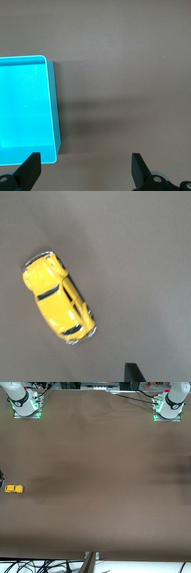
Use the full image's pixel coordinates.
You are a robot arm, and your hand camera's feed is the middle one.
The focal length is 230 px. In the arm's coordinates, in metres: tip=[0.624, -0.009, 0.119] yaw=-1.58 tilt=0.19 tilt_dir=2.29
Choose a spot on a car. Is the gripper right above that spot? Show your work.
Car: pixel (58, 298)
Spot straight below the gripper: (74, 321)
Error right in the image ≈ -0.016 m
Error up in the image ≈ 0.026 m
Image right, in the arm's axes = (cos(yaw), sin(yaw)) = (cos(-1.58), sin(-1.58)) = (-0.009, -1.000)
Image up, in the arm's axes = (-sin(yaw), cos(yaw)) = (1.000, -0.009)
Move = error right × image right + error up × image up = -0.016 × (-0.009, -1.000) + 0.026 × (1.000, -0.009) = (0.026, 0.016) m
New position = tip + move = (0.624, -0.009) + (0.026, 0.016) = (0.650, 0.007) m
Distance to move = √(0.026² + 0.016²) = 0.031 m
Lined up (within 0.02 m)? 0.031 ≥ 0.02, so no
